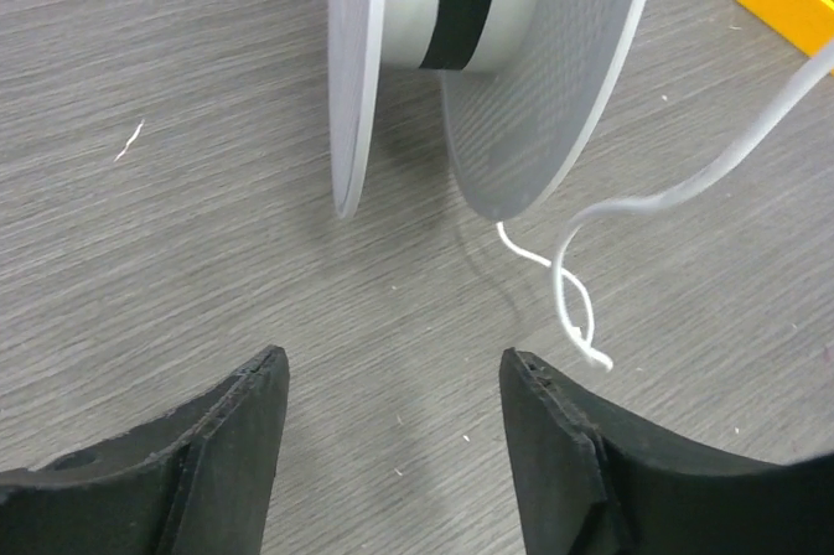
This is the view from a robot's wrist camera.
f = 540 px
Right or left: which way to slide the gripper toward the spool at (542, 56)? Should be right.
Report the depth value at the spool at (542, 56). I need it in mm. Around 184 mm.
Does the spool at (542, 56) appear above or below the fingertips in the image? The spool at (542, 56) appears above the fingertips in the image.
